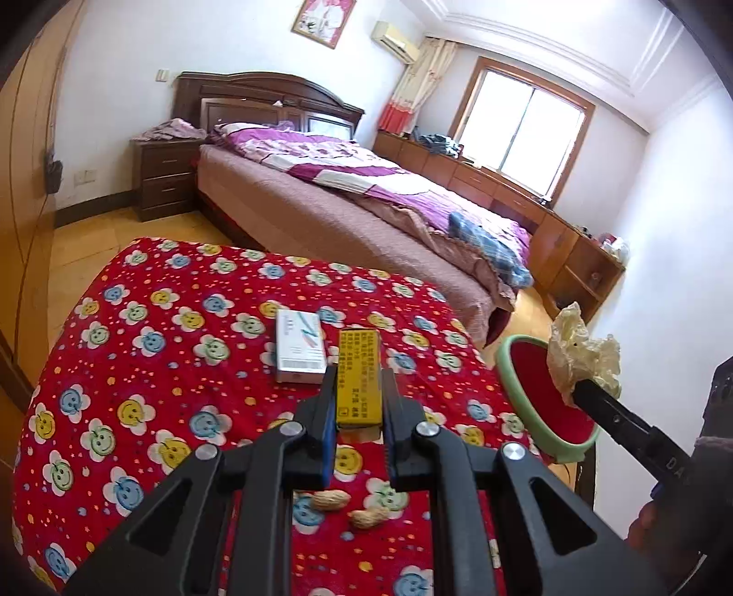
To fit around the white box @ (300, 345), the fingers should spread two inches.
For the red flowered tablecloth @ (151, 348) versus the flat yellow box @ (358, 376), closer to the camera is the flat yellow box.
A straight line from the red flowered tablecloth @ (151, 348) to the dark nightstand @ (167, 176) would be sixty-seven inches long.
